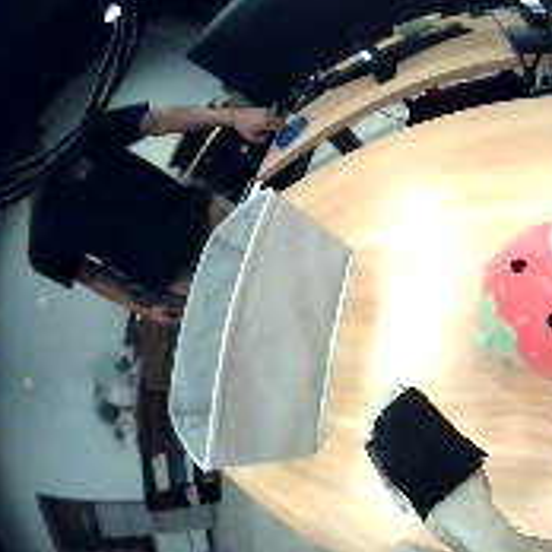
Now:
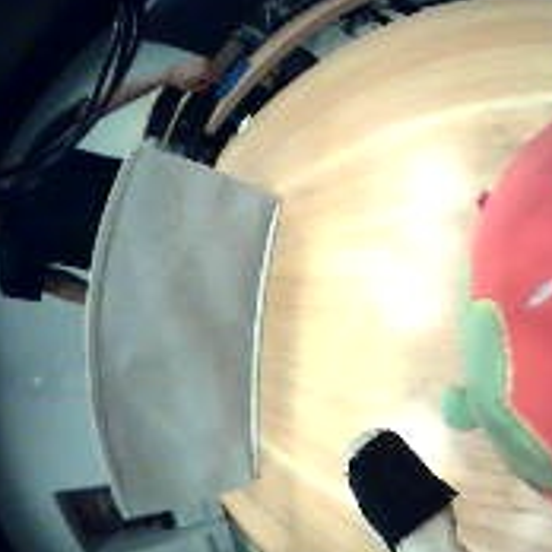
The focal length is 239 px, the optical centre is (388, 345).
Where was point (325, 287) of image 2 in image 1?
[391, 307]
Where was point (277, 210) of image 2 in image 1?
[351, 261]
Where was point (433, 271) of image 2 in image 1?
[457, 298]
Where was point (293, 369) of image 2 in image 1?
[364, 358]
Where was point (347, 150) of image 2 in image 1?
[402, 228]
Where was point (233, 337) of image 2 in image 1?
[318, 338]
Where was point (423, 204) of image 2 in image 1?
[451, 266]
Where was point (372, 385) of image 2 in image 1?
[425, 358]
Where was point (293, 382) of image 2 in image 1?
[364, 367]
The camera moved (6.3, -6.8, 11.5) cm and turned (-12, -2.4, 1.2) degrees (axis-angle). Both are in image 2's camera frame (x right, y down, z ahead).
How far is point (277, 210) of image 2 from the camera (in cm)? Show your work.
In image 1: (351, 261)
Lens distortion: too large to triangulate
Depth ≈ 21.2 cm
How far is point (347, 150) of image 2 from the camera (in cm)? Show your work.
In image 1: (402, 228)
Lens distortion: too large to triangulate
Depth ≈ 16.3 cm
